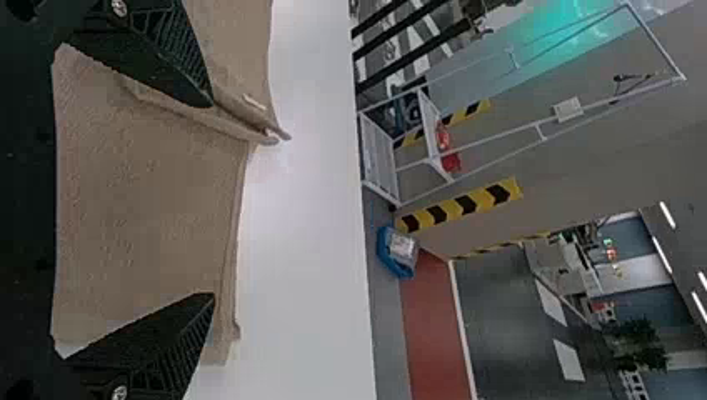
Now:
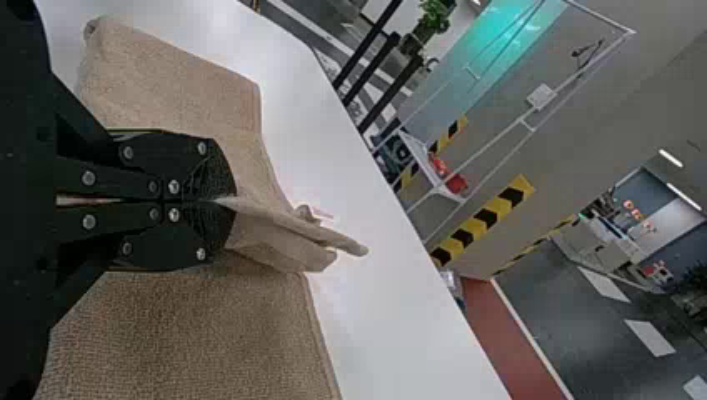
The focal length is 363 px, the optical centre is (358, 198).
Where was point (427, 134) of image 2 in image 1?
[446, 103]
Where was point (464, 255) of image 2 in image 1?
[431, 230]
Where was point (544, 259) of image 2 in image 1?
[508, 262]
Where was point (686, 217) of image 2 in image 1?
[654, 274]
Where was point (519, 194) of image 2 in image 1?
[505, 194]
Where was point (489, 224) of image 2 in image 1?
[466, 211]
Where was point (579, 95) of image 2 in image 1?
[603, 122]
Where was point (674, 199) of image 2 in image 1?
[652, 253]
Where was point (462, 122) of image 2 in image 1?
[484, 105]
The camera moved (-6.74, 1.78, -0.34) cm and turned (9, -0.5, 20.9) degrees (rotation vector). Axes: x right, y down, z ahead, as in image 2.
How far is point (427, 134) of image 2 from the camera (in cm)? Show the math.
In image 1: (446, 103)
Lens distortion: small
Without the rotation = (446, 103) rotated by (-9, 0.5, -20.9) degrees = (418, 136)
Disparity in x = 418 - 427 = -9 px, too small to triangulate
Depth by eye ≈ 258.6 cm
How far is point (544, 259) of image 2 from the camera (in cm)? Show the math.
In image 1: (508, 262)
Lens distortion: small
Without the rotation = (508, 262) rotated by (-9, 0.5, -20.9) degrees = (540, 261)
Disparity in x = 540 - 544 = -4 px, too small to triangulate
Depth by eye ≈ 467.7 cm
